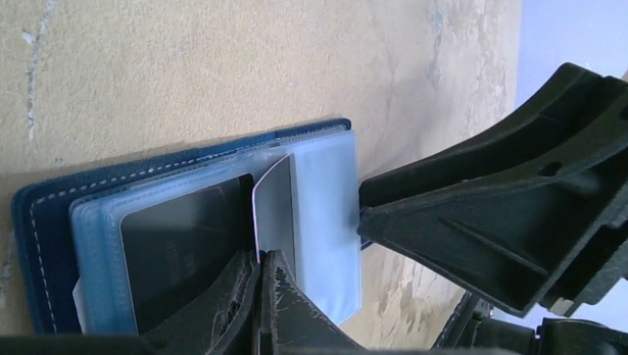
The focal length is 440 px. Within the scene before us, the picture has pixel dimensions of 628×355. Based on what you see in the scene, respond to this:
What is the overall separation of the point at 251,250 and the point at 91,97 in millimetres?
75

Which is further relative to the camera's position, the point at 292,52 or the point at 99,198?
the point at 292,52

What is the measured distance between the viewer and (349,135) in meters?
0.20

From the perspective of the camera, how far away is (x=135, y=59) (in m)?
0.12

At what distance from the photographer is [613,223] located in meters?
0.17

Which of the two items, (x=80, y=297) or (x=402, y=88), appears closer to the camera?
(x=80, y=297)

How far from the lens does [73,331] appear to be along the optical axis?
0.11 meters

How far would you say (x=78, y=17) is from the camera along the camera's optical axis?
0.10 m

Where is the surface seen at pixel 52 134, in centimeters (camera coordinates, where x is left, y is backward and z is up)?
(6.3, -10.2, 1.1)

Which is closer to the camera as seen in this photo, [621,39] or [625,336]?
[625,336]

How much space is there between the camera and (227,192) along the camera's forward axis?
14.6 centimetres

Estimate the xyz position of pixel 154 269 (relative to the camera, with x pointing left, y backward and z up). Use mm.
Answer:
(46, -122, -26)

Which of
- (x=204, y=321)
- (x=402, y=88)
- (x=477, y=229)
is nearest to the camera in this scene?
(x=204, y=321)

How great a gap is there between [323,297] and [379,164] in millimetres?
97

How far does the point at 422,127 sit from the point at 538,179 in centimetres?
15.1

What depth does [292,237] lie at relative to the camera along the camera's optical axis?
178 mm

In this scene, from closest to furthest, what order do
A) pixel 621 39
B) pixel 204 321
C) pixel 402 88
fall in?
1. pixel 204 321
2. pixel 402 88
3. pixel 621 39

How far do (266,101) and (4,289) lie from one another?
106 millimetres

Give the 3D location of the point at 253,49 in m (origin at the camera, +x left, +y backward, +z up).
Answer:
(0.022, -0.160, 0.047)

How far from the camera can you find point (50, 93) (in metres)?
0.10

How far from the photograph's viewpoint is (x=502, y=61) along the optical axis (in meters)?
0.53

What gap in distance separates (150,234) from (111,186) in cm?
1.7

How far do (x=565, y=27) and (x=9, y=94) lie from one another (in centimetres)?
66.5
